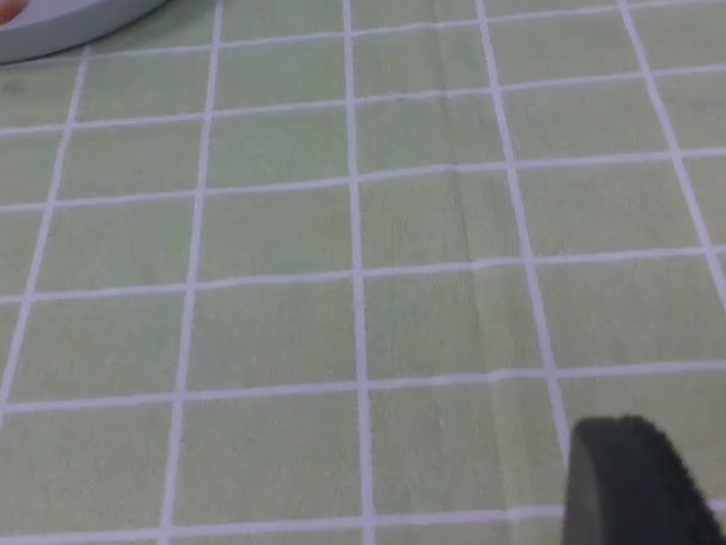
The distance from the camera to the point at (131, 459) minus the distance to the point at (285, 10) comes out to -13.7 centimetres.
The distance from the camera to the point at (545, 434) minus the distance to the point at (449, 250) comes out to -4.6 centimetres.
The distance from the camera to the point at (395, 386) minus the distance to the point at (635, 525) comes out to 20.3 centimetres.
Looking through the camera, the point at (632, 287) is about 31.4 centimetres away.
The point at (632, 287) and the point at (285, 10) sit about 18.0 centimetres from each other.
